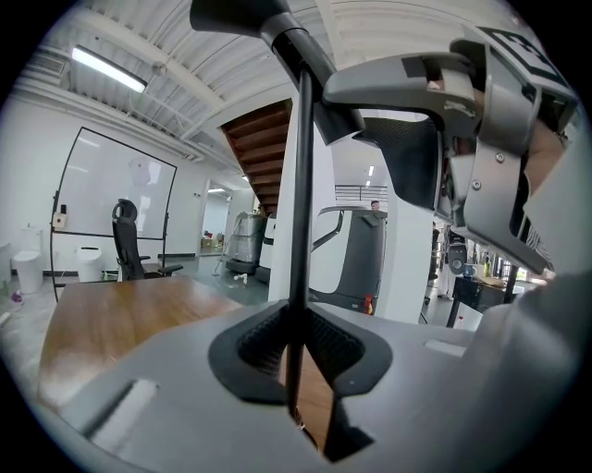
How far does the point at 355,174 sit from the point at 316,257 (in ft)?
15.507

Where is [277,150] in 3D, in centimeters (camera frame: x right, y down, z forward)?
(-32.4, -139.3, 208.6)

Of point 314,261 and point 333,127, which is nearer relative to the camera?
point 333,127

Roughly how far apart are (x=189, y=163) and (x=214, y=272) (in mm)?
2606

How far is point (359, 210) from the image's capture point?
1.163 m

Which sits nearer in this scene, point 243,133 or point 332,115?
point 332,115

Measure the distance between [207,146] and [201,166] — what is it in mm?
860

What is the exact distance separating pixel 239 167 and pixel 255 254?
2310 millimetres

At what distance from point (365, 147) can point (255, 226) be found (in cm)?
462.0

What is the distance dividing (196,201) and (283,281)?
3.187 metres

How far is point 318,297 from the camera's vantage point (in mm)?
1228

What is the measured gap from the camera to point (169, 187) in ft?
4.258

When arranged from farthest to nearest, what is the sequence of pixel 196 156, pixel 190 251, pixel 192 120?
pixel 190 251 > pixel 196 156 > pixel 192 120

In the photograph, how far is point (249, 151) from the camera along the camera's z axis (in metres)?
2.322

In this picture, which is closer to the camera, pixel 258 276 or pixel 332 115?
pixel 332 115

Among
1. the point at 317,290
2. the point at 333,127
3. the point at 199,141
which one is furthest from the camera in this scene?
the point at 199,141

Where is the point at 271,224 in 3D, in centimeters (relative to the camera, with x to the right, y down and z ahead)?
(-36.5, -13.8, 199.2)

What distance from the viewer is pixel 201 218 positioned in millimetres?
3158

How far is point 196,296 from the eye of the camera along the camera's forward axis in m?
0.462

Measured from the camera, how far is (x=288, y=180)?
3.861ft

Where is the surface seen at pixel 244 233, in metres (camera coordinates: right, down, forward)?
(-0.903, -0.021, 2.338)

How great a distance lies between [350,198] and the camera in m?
5.720

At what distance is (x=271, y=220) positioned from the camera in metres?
2.010
